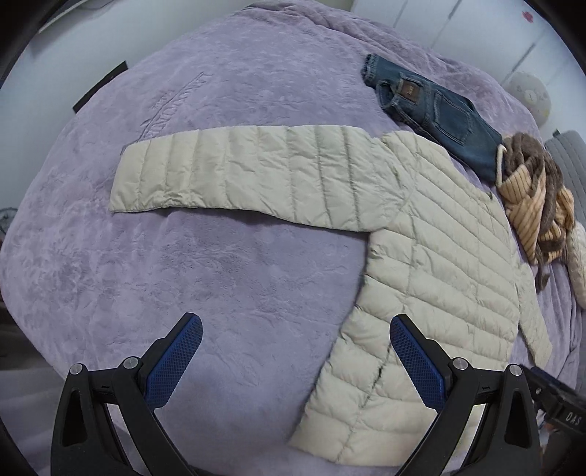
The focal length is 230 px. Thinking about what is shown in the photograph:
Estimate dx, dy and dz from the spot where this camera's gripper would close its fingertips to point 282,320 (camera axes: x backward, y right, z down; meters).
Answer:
(-0.104, -0.013, 0.041)

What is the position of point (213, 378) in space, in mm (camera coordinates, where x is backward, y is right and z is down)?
(-201, -87, 138)

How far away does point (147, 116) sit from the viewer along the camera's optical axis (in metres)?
0.281

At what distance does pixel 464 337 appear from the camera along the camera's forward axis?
0.790ft

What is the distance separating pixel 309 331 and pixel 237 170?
0.684ft

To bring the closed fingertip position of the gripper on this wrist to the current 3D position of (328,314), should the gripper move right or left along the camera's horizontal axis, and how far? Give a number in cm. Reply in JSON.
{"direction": "right", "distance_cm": 3.8}

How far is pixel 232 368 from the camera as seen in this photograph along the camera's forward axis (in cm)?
20.8

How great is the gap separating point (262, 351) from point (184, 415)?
0.124 m

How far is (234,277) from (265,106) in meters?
0.279

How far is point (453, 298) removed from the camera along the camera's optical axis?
0.831 feet

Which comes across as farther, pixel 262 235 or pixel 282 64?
pixel 282 64

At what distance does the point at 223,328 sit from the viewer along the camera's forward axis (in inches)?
8.70

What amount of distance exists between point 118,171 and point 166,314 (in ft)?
0.709

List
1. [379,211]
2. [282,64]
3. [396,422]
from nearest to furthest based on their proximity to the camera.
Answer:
[396,422] → [379,211] → [282,64]

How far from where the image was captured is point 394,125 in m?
0.379

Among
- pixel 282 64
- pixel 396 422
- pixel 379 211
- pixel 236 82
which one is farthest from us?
pixel 282 64

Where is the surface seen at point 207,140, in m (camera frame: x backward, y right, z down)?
(-0.263, -0.118, -0.147)

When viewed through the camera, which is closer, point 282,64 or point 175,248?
point 175,248

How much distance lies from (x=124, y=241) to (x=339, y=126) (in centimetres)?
33.3

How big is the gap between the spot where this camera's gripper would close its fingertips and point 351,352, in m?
0.131

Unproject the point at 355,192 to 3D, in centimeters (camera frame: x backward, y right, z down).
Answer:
(-27.8, 7.8, -7.4)

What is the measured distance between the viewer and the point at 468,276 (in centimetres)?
28.1

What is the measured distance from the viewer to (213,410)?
186 mm

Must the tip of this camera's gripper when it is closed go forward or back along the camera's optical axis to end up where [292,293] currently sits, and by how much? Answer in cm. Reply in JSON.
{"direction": "forward", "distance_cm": 11.5}

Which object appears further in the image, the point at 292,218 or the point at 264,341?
the point at 292,218

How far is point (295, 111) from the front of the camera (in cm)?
32.7

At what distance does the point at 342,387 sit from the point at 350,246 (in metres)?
0.169
